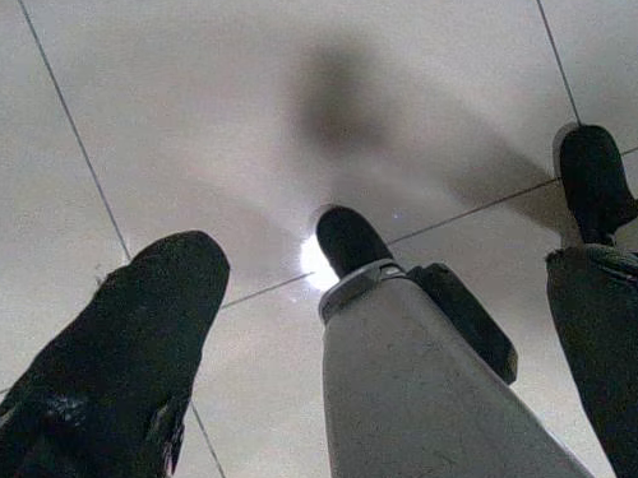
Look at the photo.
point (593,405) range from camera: 0.09 metres
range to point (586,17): 0.59 metres
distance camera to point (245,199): 0.62 metres
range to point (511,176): 0.61 metres
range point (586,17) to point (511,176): 0.21 metres
